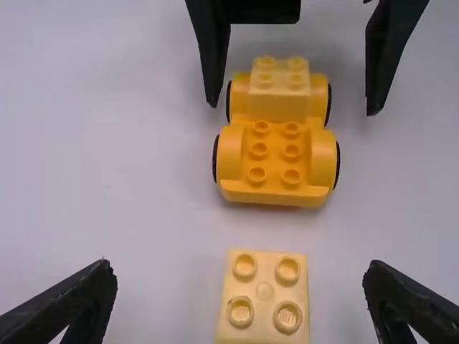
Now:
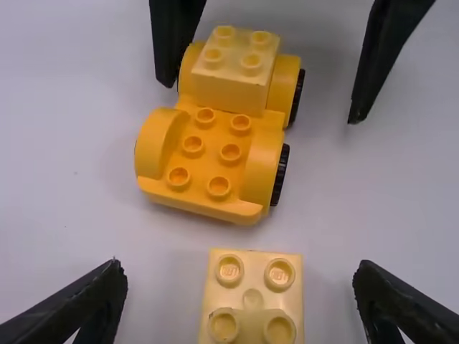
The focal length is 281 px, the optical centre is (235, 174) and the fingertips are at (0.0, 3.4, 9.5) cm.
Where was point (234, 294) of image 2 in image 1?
[249, 286]
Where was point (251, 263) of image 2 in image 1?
[263, 260]
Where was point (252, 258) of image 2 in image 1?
[264, 256]
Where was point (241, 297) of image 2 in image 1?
[255, 288]
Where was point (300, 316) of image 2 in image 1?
[306, 306]
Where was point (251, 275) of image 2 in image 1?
[263, 270]
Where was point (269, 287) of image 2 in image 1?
[279, 281]
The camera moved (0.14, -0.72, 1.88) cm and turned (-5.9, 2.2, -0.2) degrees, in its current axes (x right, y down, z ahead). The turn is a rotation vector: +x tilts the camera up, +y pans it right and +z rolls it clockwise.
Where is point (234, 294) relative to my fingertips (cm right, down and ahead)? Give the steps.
In image 1: (249, 286)
Lens distortion: small
Without the rotation = (249, 286) rotated by (5.9, -2.2, 0.2) degrees = (238, 254)
Shift in y = 254 - 294 = -40 px
Pixels from centre = 254 - 174 = 80 px
Depth = (focal length * move down - pixels from centre * move ahead) / shift = (281 * (-0.72) - 80 * 1.88) / (-40) = (-202.32 - 150.4) / (-40) = -352.72 / (-40) = 8.8 cm
Right of the camera = (x - centre x) * depth / focal length = (234 - 235) * 8.8 / 281 = 0.0 cm
Down from the camera = (y - centre y) * depth / focal length = (294 - 174) * 8.8 / 281 = 3.8 cm
From the fingertips = (right, down, depth) - fingertips = (0.0, 3.8, 8.8) - (0.0, 3.4, 9.5) = (0.0, 0.4, -0.7) cm
Between the fingers? yes
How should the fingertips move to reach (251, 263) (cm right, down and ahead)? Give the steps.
In image 1: (263, 260)
Lens distortion: small
Without the rotation = (263, 260) rotated by (5.9, -2.2, 0.2) degrees = (251, 229)
Shift in y = 229 - 263 = -34 px
Pixels from centre = 229 - 174 = 55 px
Depth = (focal length * move down - pixels from centre * move ahead) / shift = (281 * (-0.72) - 55 * 1.88) / (-34) = (-202.32 - 103.4) / (-34) = -305.72 / (-34) = 9.0 cm
Right of the camera = (x - centre x) * depth / focal length = (251 - 235) * 9.0 / 281 = 0.5 cm
Down from the camera = (y - centre y) * depth / focal length = (263 - 174) * 9.0 / 281 = 2.9 cm
From the fingertips = (right, down, depth) - fingertips = (0.5, 2.9, 9.0) - (0.0, 3.4, 9.5) = (0.5, -0.5, -0.5) cm
Between the fingers? yes
